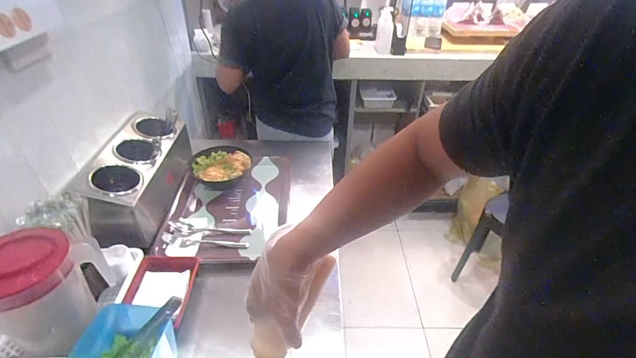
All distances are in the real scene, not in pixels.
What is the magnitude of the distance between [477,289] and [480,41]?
3.888 ft

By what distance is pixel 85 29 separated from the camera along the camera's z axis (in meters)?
0.84

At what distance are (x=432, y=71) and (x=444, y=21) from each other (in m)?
0.30

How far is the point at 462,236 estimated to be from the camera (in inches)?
76.56

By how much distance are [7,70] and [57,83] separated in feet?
0.35

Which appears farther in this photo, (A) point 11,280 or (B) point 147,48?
(B) point 147,48

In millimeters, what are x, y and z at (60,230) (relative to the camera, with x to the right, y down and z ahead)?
(-435, 86, 597)

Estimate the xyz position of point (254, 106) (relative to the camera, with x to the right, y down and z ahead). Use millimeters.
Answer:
(-269, -304, 1484)

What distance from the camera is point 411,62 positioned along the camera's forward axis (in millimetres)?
1600

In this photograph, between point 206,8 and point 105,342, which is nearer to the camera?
point 105,342

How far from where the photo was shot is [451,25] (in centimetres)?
170.1

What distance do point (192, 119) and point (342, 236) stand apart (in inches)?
52.11

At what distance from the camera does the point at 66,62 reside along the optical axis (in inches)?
28.45

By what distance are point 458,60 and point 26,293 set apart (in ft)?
5.63

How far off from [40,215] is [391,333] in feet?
4.43

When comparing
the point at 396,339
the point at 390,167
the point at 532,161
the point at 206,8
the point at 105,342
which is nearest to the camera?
the point at 532,161

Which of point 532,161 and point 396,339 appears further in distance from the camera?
point 396,339

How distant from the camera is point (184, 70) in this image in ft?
4.77

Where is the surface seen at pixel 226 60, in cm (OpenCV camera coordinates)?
(-36.1, -46.9, 139.3)

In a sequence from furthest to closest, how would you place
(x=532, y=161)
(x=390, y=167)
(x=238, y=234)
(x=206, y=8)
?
1. (x=206, y=8)
2. (x=238, y=234)
3. (x=390, y=167)
4. (x=532, y=161)

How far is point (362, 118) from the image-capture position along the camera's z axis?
205.2cm

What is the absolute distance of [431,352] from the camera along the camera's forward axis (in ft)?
4.81

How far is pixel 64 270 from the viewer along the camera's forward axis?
1.824 ft
